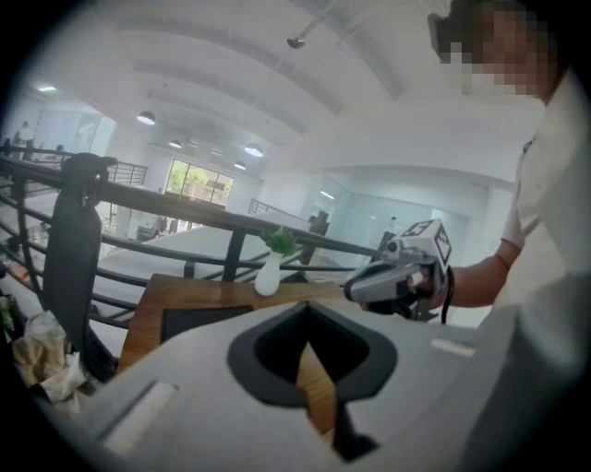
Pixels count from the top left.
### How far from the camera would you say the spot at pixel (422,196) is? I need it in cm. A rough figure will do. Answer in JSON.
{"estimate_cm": 278}

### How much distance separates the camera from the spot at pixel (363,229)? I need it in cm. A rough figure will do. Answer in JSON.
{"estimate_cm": 407}

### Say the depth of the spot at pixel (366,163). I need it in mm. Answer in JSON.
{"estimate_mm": 2021}

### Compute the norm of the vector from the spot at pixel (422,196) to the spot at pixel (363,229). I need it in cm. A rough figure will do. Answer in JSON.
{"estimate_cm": 187}

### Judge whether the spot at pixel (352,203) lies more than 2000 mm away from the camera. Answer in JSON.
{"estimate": true}

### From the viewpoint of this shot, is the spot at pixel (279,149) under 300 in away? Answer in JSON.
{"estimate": true}

